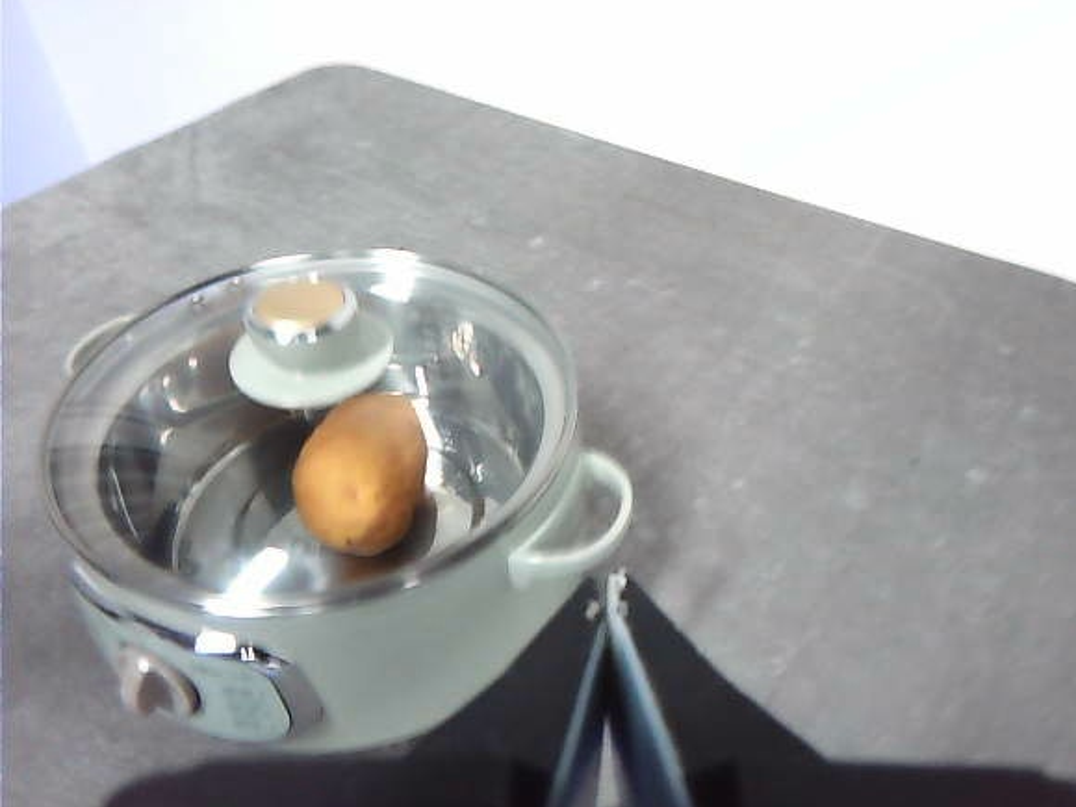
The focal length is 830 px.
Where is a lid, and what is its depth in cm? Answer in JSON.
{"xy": [175, 435], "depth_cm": 44.2}
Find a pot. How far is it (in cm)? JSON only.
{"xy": [242, 629], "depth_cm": 32.0}
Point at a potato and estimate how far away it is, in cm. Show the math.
Position in the image: (360, 462)
Edges: (336, 547), (387, 396)
Size in the image = sqrt((387 - 336)^2 + (547 - 396)^2) = 159 px
Actual size: about 8.6 cm
Depth = focal length * actual size / size in the image = 830 * 8.6 / 159 = 44.9 cm
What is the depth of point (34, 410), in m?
0.580
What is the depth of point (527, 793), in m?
0.065
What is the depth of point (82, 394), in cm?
39.8
